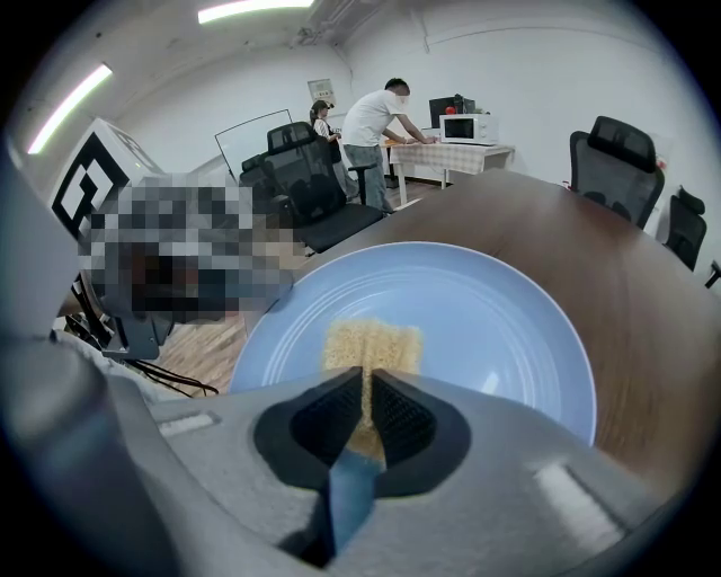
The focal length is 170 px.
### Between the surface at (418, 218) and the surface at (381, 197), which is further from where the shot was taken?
surface at (381, 197)

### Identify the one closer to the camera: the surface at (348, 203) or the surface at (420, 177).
surface at (348, 203)

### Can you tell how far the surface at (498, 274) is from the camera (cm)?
12.8

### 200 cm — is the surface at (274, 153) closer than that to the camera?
yes

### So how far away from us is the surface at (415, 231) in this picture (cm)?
24.8

